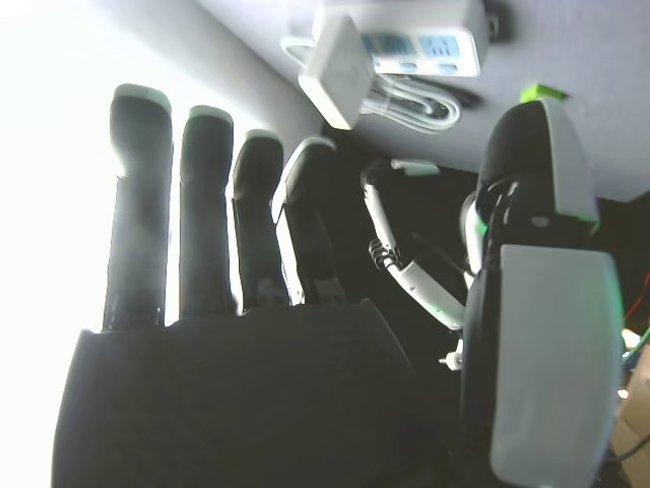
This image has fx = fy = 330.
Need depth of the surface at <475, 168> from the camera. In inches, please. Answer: 28.5 inches
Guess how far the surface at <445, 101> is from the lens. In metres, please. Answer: 0.425 metres
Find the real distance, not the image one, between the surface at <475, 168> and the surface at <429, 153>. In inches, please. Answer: 4.4 inches
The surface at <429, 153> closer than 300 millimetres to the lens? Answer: nope
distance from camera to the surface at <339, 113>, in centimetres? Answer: 31.4 centimetres
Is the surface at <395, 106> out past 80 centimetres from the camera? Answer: nope
